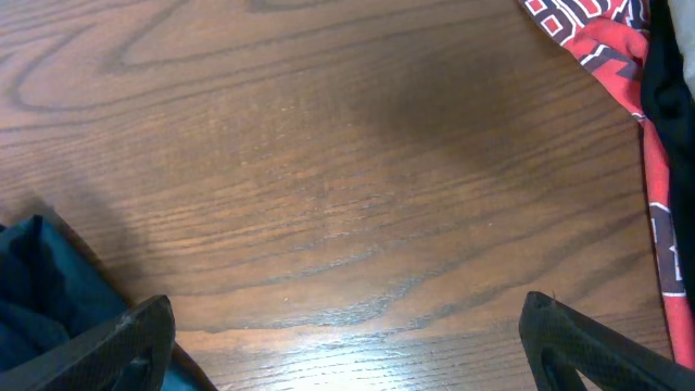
Q: From the tips of the fingers, how far is it to the red printed garment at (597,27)? No need to be exact.
A: 22 centimeters
Q: tool tip to the navy cloth at (59,299), distance please
No need to be exact.
A: 29 centimeters
